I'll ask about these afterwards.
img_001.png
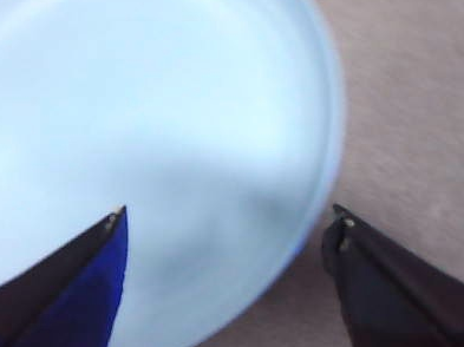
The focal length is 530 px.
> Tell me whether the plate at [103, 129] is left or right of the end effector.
left
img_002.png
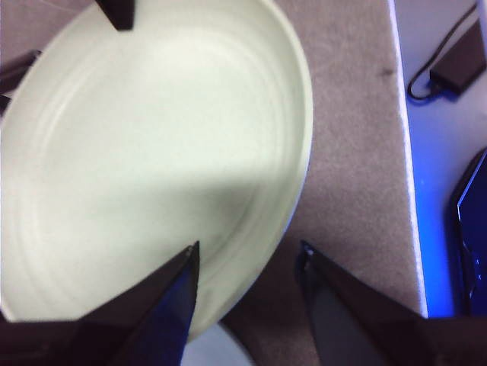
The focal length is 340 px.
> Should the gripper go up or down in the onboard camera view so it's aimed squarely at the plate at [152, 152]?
up
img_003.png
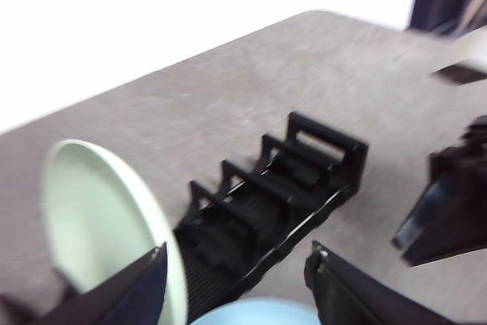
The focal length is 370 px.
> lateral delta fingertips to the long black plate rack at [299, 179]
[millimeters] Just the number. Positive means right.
+77
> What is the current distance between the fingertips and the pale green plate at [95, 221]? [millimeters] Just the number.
258
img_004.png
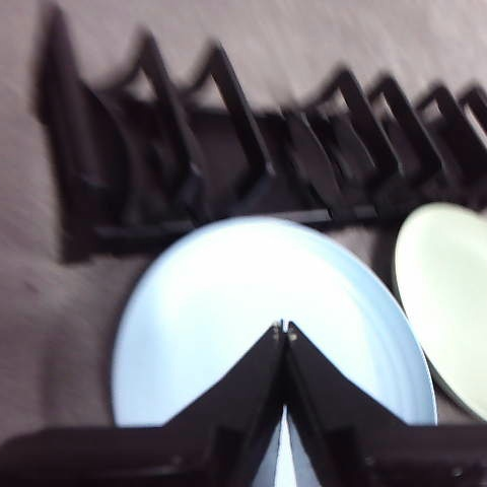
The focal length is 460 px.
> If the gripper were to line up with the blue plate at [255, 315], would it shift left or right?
left
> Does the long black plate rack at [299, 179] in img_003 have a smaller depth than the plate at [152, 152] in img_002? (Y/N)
N
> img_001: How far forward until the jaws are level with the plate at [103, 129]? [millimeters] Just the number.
112
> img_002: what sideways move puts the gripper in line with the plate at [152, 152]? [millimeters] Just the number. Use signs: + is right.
-59
